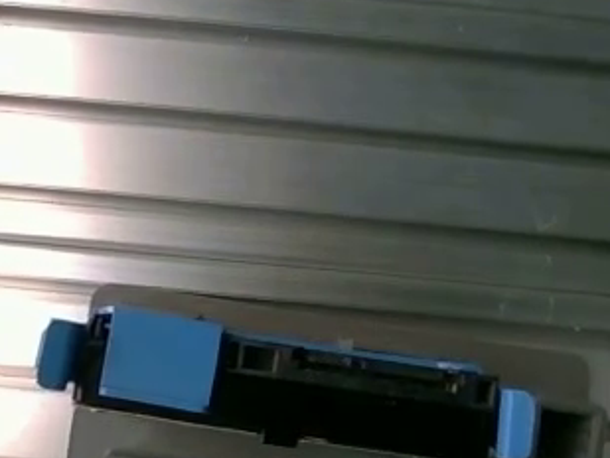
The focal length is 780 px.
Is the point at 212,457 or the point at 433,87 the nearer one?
the point at 212,457

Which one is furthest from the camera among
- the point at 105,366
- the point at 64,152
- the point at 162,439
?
the point at 64,152

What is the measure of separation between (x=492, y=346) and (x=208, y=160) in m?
0.148

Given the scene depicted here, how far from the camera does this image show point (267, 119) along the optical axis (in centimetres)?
35.1

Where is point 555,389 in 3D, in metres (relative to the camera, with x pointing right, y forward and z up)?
(0.109, 0.342, -0.070)

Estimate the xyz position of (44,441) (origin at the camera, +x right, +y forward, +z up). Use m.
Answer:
(-0.113, 0.322, -0.091)

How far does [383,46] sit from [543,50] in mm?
71

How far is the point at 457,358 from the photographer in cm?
34.2

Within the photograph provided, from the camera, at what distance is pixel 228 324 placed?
1.085ft

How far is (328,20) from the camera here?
0.359 meters

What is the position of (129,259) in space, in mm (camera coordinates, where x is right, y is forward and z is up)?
(-77, 338, -13)

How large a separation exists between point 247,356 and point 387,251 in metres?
0.171

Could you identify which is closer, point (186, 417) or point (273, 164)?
point (186, 417)

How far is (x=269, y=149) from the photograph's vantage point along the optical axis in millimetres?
349

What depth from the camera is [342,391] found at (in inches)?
7.18

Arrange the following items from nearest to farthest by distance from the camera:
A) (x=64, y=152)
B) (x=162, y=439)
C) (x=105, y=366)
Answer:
(x=105, y=366) < (x=162, y=439) < (x=64, y=152)

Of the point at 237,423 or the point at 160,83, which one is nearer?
the point at 237,423

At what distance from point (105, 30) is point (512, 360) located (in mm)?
230

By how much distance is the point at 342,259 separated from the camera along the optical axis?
0.346 meters

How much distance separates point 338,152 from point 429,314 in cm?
8.1

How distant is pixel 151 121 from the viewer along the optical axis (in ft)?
1.139

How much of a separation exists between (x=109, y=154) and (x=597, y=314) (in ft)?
0.740

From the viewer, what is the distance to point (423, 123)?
35.7 centimetres
